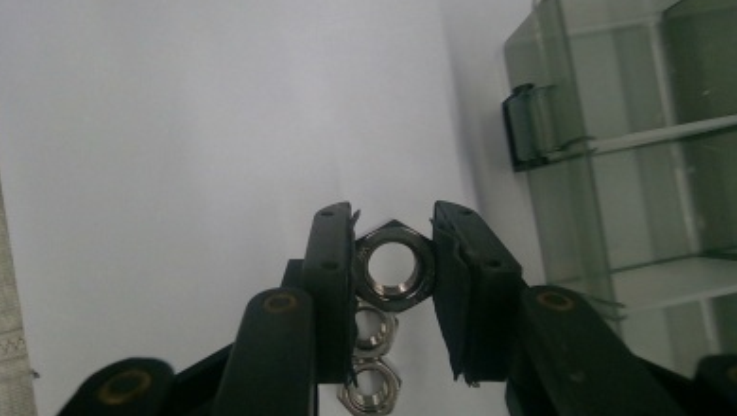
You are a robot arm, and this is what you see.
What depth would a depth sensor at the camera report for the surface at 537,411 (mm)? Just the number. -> 62
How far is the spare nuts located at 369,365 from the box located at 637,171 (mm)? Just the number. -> 127
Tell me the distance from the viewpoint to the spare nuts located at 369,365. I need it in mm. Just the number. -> 143
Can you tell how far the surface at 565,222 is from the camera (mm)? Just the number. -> 136
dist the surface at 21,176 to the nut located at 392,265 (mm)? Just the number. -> 140
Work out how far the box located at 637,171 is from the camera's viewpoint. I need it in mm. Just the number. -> 162
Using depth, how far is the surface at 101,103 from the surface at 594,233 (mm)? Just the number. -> 173
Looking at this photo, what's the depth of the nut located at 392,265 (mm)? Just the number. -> 153
